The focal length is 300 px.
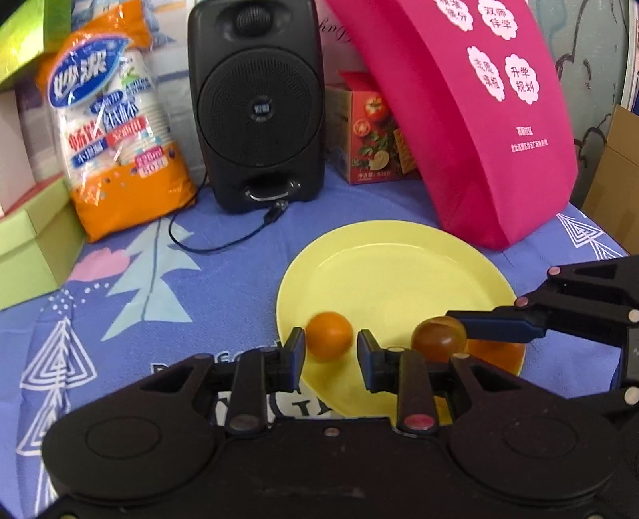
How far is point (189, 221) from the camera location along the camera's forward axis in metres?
0.291

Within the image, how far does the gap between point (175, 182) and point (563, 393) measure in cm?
40.7

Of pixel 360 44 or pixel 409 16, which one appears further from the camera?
pixel 360 44

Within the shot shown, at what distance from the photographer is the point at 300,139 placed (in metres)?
0.269

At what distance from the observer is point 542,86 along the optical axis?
283mm

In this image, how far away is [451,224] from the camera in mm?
274

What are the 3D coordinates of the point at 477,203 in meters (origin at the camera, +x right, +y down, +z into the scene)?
(0.128, -0.053, 0.235)

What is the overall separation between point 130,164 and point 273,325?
0.226 m

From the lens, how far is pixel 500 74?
0.853ft

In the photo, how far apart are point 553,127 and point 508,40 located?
0.138m

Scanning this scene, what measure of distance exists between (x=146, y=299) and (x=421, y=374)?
22.0 cm

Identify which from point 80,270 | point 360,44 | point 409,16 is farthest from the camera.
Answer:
point 360,44

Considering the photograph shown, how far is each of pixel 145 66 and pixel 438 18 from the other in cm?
31.9

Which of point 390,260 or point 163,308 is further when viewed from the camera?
point 390,260

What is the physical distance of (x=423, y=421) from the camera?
0.059 m

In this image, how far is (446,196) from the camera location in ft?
0.863

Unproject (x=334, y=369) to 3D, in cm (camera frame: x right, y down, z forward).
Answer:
(0.3, 6.4, 17.4)

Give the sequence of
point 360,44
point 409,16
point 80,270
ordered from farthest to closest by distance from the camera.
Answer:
point 360,44 > point 80,270 > point 409,16

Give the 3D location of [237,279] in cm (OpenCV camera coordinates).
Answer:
(-7.5, 1.2, 23.4)

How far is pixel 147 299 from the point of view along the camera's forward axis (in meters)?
0.213

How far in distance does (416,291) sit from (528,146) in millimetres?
235

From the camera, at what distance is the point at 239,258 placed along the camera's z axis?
0.251m

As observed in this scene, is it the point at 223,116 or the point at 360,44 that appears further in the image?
the point at 360,44
